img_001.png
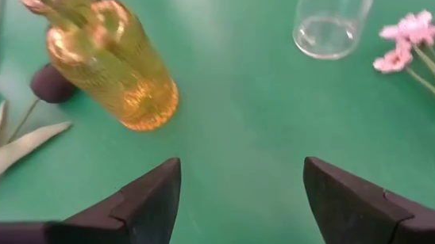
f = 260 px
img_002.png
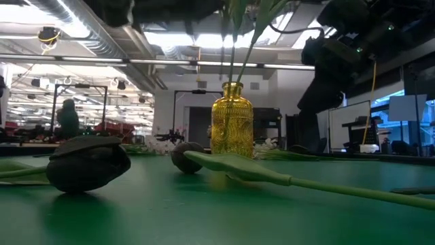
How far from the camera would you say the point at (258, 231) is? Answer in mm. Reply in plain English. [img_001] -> Measured from the camera, the point at (258, 231) is 185 mm away.
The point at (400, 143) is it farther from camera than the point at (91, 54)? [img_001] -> Yep
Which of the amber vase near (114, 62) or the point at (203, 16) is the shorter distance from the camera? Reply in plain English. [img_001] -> Depth-wise, of the amber vase near (114, 62) and the point at (203, 16), the nearer is the amber vase near (114, 62).
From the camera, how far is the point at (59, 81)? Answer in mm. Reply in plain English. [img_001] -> From the lens, the point at (59, 81) is about 257 mm away.
